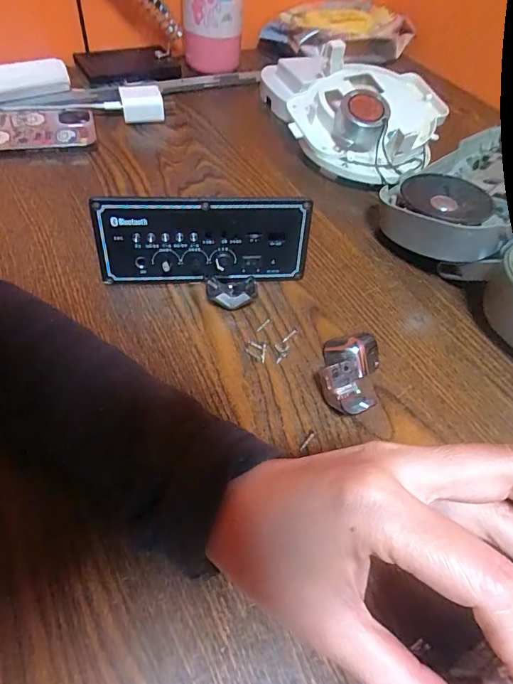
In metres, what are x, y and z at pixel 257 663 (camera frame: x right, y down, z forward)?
(0.000, 0.145, 0.192)

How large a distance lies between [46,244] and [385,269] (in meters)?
0.278

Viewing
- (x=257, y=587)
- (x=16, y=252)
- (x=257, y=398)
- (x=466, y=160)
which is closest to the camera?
(x=257, y=587)

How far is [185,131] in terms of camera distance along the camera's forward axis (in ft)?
1.465

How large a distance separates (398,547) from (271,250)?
9.22 inches

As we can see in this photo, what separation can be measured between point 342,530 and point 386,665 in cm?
4.4

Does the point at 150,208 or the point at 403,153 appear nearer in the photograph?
the point at 150,208

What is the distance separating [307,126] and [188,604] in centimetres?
39.8

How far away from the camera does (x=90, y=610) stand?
0.648 ft

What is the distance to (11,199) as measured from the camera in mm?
380

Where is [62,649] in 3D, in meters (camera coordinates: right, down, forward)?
(-0.087, 0.137, 0.189)

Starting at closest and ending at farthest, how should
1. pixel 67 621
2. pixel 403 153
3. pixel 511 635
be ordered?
1. pixel 511 635
2. pixel 67 621
3. pixel 403 153

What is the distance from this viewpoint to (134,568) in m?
0.208

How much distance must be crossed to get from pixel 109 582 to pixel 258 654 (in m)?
0.077

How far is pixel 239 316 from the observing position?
311mm

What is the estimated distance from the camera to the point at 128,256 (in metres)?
0.305

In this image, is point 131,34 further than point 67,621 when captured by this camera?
Yes

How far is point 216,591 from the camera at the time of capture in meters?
0.207

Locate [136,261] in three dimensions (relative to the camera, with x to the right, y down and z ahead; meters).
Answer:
(-0.087, -0.058, 0.307)

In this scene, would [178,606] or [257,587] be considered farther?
[178,606]

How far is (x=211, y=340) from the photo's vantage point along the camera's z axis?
0.974 ft

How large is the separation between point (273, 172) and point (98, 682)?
16.10 inches

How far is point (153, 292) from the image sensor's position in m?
0.320
